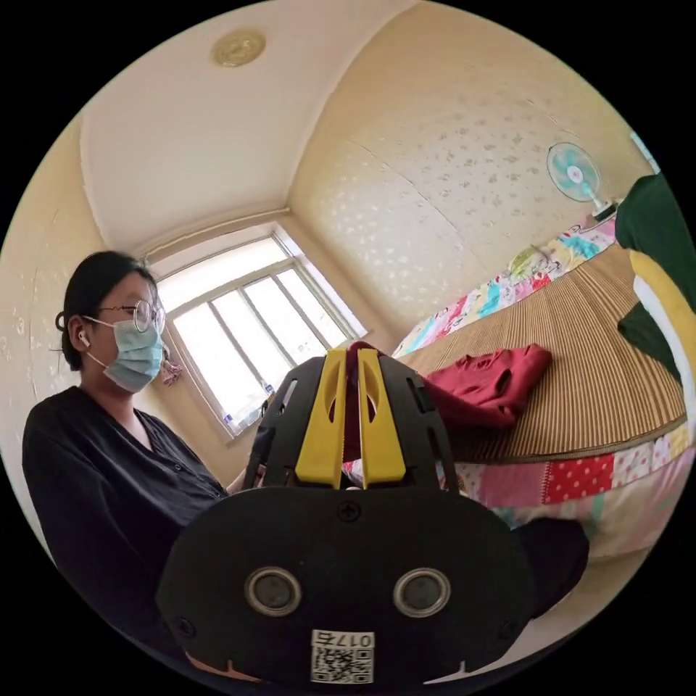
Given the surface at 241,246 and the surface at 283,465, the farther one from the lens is the surface at 241,246.
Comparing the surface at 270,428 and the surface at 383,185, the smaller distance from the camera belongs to the surface at 270,428.
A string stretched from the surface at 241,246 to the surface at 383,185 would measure 1.91 m.
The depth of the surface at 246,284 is 2.15 m.
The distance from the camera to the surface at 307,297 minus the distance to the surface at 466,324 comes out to 1.43 m.
